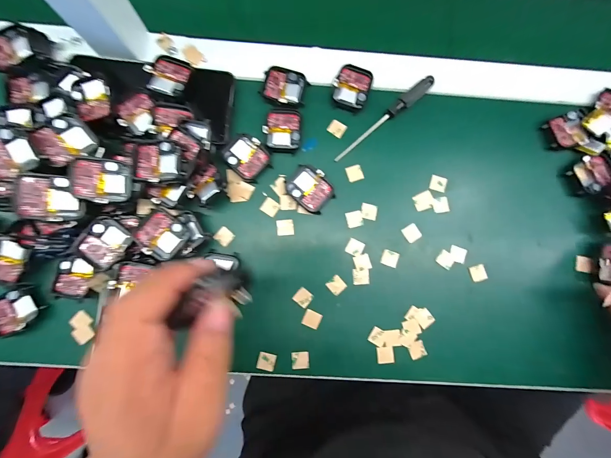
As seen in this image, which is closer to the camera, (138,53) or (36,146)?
(36,146)

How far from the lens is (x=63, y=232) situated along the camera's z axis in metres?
0.234

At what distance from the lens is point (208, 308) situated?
154 millimetres

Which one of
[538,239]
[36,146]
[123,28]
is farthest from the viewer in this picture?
[538,239]

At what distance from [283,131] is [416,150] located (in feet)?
0.459

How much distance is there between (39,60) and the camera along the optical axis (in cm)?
26.7

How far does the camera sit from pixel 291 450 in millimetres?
296

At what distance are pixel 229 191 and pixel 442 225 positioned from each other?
8.69 inches

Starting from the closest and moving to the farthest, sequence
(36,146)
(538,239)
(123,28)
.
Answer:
(36,146), (123,28), (538,239)

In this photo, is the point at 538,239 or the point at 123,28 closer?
the point at 123,28

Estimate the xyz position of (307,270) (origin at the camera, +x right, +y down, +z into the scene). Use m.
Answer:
(0.002, 0.041, 0.276)

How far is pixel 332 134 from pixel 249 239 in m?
0.140

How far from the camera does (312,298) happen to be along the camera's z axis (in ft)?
0.896

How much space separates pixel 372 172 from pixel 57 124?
0.928 ft

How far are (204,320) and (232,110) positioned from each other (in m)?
0.214

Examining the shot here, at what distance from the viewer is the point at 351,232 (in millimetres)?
280

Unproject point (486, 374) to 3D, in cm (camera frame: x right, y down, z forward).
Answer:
(17.5, 14.1, 26.7)

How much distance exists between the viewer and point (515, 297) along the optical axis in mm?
279

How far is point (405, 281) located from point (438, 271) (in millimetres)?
35

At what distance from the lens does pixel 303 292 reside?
0.272 metres

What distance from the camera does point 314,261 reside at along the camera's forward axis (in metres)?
0.277

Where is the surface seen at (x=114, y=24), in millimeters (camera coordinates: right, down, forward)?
(-169, -182, 245)
